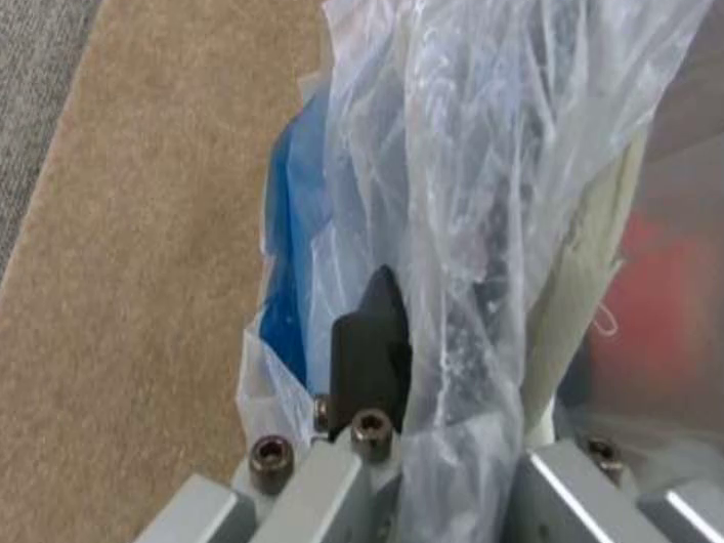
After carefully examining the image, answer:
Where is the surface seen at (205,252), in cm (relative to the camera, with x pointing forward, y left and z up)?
(42.2, 13.3, 1.2)

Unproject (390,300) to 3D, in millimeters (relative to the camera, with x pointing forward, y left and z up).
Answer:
(130, -7, -6)

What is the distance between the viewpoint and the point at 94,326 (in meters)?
0.385

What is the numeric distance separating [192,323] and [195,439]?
71 mm

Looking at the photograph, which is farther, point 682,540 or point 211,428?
point 211,428

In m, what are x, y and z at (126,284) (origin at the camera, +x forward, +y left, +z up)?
(0.402, 0.192, -0.008)

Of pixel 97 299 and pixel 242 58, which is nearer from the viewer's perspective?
pixel 97 299

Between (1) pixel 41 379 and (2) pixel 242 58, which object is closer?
(1) pixel 41 379

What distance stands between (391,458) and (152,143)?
16.65 inches

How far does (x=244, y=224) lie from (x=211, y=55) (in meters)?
0.152

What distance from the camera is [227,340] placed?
39.7cm

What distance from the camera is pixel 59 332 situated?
0.379 m

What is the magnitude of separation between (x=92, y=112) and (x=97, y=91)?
0.019 m

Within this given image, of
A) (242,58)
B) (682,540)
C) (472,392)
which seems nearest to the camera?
(682,540)

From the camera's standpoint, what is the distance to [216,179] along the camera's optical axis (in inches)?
17.71

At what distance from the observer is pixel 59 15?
49.6cm

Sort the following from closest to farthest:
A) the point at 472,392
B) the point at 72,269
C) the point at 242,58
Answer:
the point at 472,392 < the point at 72,269 < the point at 242,58

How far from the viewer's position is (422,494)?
0.093 m

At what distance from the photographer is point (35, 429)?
35.2 centimetres

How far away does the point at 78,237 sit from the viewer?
1.347 ft

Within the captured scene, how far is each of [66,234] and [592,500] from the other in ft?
1.441

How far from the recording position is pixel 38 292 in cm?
38.8

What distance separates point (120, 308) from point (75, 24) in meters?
0.247
